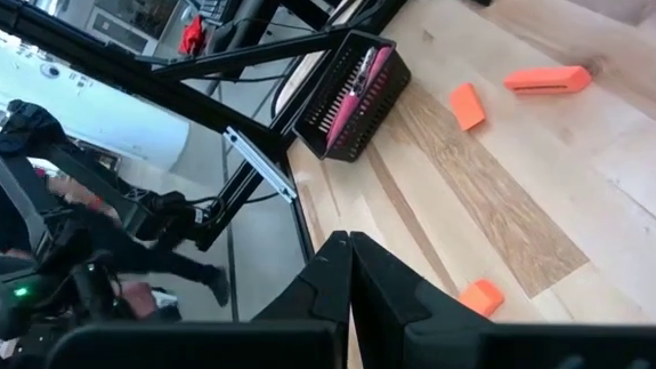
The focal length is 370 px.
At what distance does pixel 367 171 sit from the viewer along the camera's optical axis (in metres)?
0.45

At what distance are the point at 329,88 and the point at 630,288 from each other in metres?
0.39

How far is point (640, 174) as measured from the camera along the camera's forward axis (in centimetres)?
24.4

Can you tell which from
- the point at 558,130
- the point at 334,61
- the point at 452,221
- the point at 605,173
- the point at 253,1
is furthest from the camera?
the point at 253,1

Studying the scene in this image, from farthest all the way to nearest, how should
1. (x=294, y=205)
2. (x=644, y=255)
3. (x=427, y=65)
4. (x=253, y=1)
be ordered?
(x=253, y=1)
(x=294, y=205)
(x=427, y=65)
(x=644, y=255)

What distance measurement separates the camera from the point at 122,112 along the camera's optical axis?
3.69 m

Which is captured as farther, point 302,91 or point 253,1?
point 253,1

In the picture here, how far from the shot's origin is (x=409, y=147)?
1.349 ft

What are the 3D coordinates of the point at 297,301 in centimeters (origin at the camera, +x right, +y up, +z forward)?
(-0.5, -2.0, 6.5)

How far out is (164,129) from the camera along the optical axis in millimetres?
3914

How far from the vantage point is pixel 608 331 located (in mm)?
36

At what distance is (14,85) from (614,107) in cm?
440.0

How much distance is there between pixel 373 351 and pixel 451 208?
0.28 meters

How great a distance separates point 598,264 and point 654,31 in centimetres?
17.0

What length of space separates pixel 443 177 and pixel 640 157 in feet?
0.48

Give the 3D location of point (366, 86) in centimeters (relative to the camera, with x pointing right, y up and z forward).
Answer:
(4.5, 11.6, 44.0)

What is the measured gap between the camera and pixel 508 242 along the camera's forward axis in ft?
0.96

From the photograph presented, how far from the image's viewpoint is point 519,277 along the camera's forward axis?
10.91 inches

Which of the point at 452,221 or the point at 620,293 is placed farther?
the point at 452,221

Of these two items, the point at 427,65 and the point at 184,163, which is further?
the point at 184,163

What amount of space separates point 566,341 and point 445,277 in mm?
305

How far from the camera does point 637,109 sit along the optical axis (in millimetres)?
258

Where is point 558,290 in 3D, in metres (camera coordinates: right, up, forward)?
(0.156, -0.072, 0.255)
